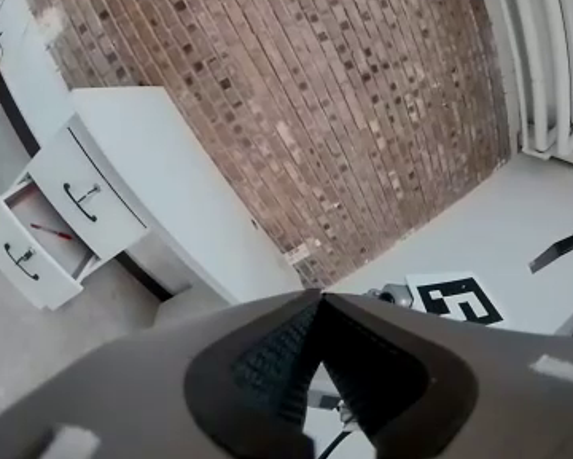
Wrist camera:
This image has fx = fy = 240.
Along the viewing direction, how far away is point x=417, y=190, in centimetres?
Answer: ~132.5 cm
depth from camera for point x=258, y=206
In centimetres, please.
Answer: ~121.6 cm
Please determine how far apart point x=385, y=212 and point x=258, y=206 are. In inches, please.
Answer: ~29.7 in
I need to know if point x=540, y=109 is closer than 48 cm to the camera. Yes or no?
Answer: no
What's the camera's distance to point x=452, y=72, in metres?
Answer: ~0.950 m
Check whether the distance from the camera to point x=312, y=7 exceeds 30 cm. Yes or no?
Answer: yes
